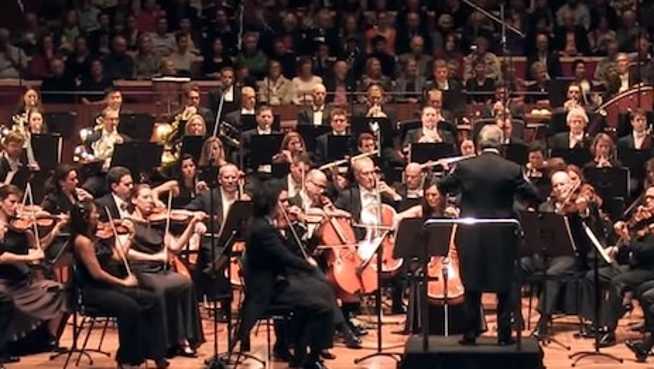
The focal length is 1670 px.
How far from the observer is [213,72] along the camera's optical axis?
1590cm

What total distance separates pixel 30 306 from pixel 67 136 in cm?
362

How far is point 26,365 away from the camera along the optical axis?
10244mm

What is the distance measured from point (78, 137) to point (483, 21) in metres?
4.27

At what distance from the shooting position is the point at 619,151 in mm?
11739

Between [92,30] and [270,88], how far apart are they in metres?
2.51

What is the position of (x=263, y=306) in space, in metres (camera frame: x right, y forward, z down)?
(-0.37, 9.69, 0.70)

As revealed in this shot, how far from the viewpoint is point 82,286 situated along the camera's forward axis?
986 cm

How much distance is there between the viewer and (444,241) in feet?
30.9

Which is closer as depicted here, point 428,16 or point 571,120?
point 571,120

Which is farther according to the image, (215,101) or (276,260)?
(215,101)

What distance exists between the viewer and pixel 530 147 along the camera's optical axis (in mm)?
11831

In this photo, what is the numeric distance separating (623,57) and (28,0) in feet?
24.2

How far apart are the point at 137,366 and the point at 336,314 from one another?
4.14ft

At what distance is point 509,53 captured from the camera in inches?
614

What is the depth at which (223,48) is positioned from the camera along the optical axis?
52.8ft

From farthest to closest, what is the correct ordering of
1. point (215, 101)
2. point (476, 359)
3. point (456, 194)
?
point (215, 101) > point (456, 194) > point (476, 359)

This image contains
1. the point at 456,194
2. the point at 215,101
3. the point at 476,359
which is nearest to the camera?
the point at 476,359

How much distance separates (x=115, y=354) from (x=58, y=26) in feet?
22.8

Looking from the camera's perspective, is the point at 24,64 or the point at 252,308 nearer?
the point at 252,308

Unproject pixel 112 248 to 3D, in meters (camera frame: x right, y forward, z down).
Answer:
(-1.26, 9.95, 0.38)

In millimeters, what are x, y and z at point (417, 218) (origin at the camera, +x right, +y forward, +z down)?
(515, 9523, 193)

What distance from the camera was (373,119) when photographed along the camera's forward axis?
500 inches
